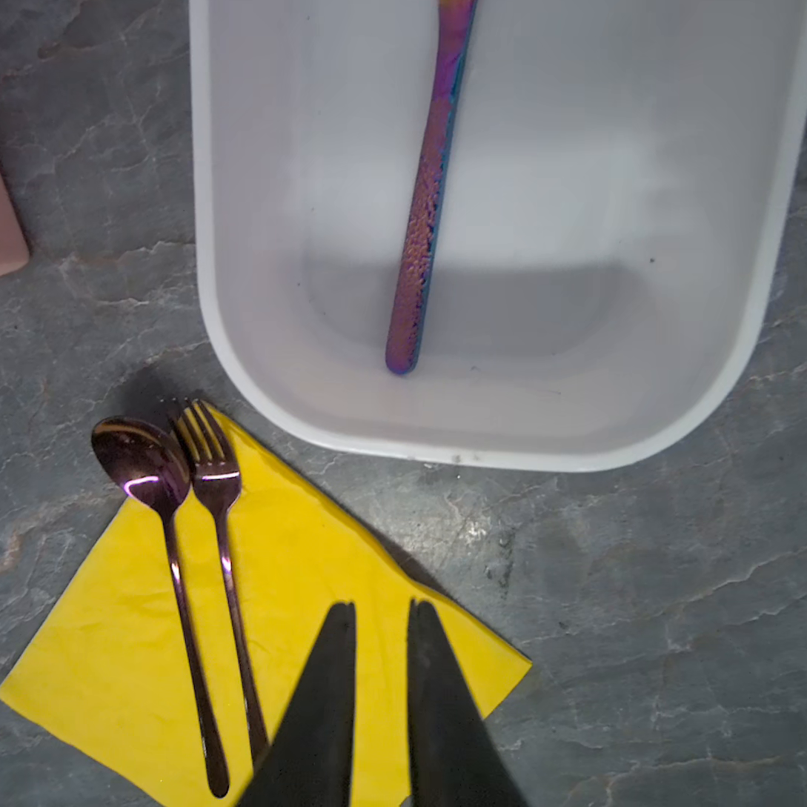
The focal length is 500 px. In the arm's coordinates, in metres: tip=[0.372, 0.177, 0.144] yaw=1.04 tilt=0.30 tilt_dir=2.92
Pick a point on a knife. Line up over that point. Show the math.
Knife: pixel (433, 173)
Spot straight below the gripper: (401, 411)
Gap right in the image ≈ 0.012 m
Gap up in the image ≈ 0.094 m
Image right, in the arm's axes = (cos(yaw), sin(yaw)) = (cos(1.04), sin(1.04)) = (0.506, 0.862)
Image up, in the arm's axes = (-sin(yaw), cos(yaw)) = (-0.862, 0.506)
Move = gap right × image right + gap up × image up = 0.012 × (0.506, 0.862) + 0.094 × (-0.862, 0.506) = (-0.075, 0.058) m
Target = tip + move = (0.372, 0.177) + (-0.075, 0.058) = (0.297, 0.235) m
Length of the move = √((-0.075)² + 0.058²) = 0.095 m
Lined up before the move (within 0.02 m)? 0.095 ≥ 0.02, so no
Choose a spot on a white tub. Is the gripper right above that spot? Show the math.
White tub: pixel (430, 449)
Spot straight below the gripper: (401, 411)
Gap right in the image ≈ 0.012 m
Gap up in the image ≈ 0.009 m (as if seen from straight overhead; perspective puts the point's pixel below the landing spot)
Image right, in the arm's axes = (cos(yaw), sin(yaw)) = (cos(1.04), sin(1.04)) = (0.506, 0.862)
Image up, in the arm's axes = (-sin(yaw), cos(yaw)) = (-0.862, 0.506)
Move = gap right × image right + gap up × image up = 0.012 × (0.506, 0.862) + 0.009 × (-0.862, 0.506) = (-0.002, 0.015) m
Target = tip + move = (0.372, 0.177) + (-0.002, 0.015) = (0.370, 0.192) m
Length of the move = √((-0.002)² + 0.015²) = 0.015 m
Lined up (within 0.02 m)? 0.015 < 0.02, so yes
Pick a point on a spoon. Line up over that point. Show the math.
Spoon: pixel (142, 456)
Spot straight below the gripper: (401, 411)
Gap right in the image ≈ -0.112 m
Gap up in the image ≈ -0.017 m
Image right, in the arm's axes = (cos(yaw), sin(yaw)) = (cos(1.04), sin(1.04)) = (0.506, 0.862)
Image up, in the arm's axes = (-sin(yaw), cos(yaw)) = (-0.862, 0.506)
Move = gap right × image right + gap up × image up = -0.112 × (0.506, 0.862) + (-0.017) × (-0.862, 0.506) = (-0.042, -0.105) m
Target = tip + move = (0.372, 0.177) + (-0.042, -0.105) = (0.330, 0.072) m
Length of the move = √((-0.042)² + (-0.105)²) = 0.113 m
Lined up before the move (within 0.02 m)? 0.113 ≥ 0.02, so no
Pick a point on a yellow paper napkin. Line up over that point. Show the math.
Yellow paper napkin: pixel (316, 573)
Spot straight below the gripper: (401, 411)
Gap right in the image ≈ -0.040 m
Gap up in the image ≈ -0.077 m
Image right, in the arm's axes = (cos(yaw), sin(yaw)) = (cos(1.04), sin(1.04)) = (0.506, 0.862)
Image up, in the arm's axes = (-sin(yaw), cos(yaw)) = (-0.862, 0.506)
Move = gap right × image right + gap up × image up = -0.040 × (0.506, 0.862) + (-0.077) × (-0.862, 0.506) = (0.046, -0.073) m
Target = tip + move = (0.372, 0.177) + (0.046, -0.073) = (0.418, 0.104) m
Length of the move = √(0.046² + (-0.073)²) = 0.086 m
Lined up before the move (within 0.02 m)? 0.086 ≥ 0.02, so no
